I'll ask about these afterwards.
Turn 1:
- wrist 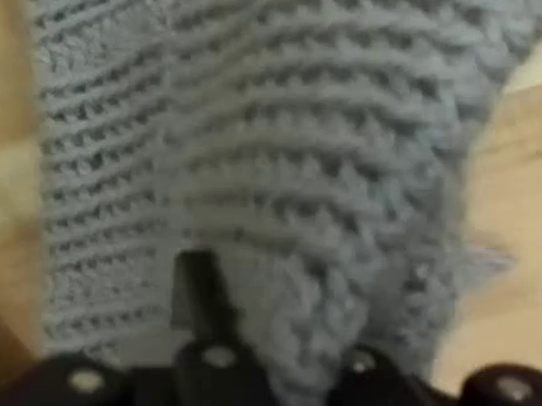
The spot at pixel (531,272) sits 341 mm from the camera.
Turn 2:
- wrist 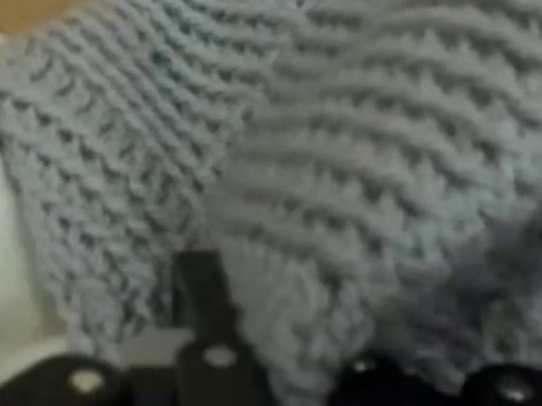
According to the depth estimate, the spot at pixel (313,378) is 127 mm from the camera.
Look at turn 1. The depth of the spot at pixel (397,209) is 142 mm.
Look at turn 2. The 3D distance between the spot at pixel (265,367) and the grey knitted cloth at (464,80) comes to 49 mm.
